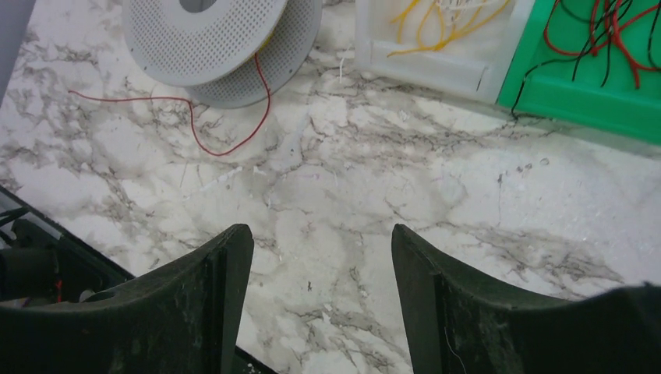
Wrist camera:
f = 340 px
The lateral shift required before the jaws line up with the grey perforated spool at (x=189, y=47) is 0.128 metres to the left.
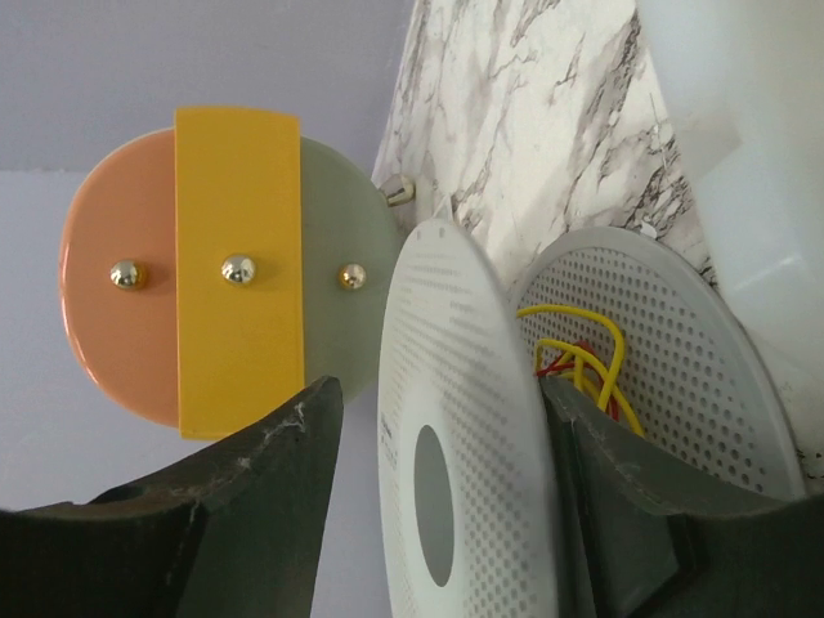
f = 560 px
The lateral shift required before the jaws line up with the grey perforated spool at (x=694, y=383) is 0.074 metres to the right.
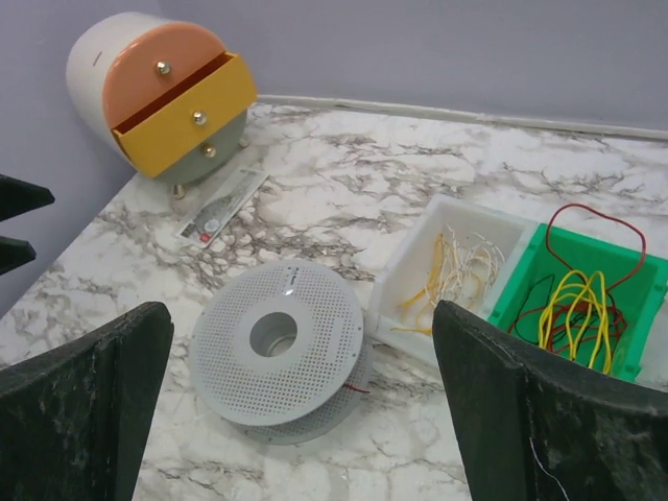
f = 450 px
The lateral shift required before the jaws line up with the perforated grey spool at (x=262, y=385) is 0.048 metres to the left.
